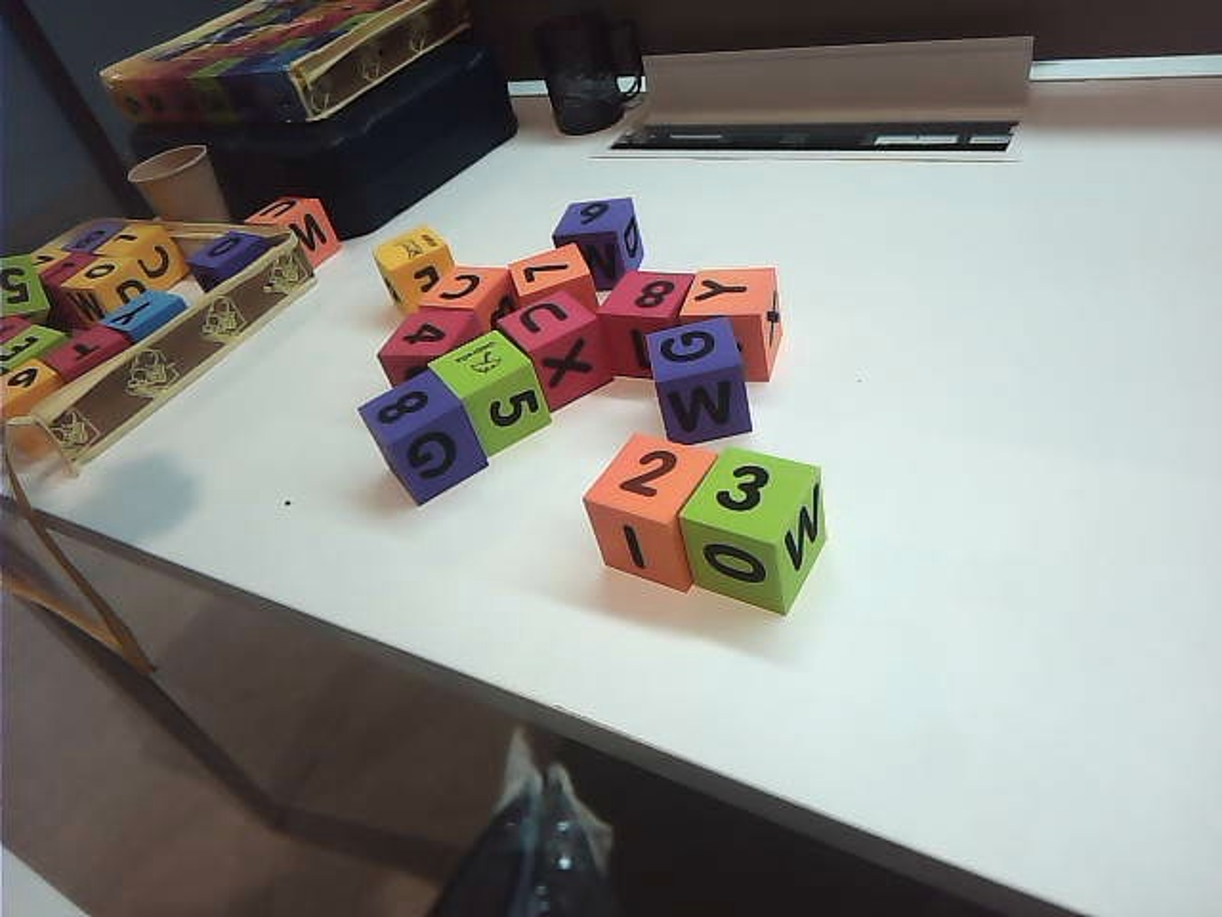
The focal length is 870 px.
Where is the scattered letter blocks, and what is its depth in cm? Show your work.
Location: (556, 335)
Opposite edges: (537, 300), (588, 391)
Size in pixels = √((588 − 537)² + (391 − 300)²) = 104 px
True size ≈ 6.9 cm
Depth = focal length × true size ÷ size in pixels = 870 × 6.9 ÷ 104 = 57.7 cm
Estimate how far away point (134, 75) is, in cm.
93.6
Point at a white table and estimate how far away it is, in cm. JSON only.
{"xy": [1032, 440], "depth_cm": 45.6}
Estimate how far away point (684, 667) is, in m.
0.398
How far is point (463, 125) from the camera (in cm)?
89.3
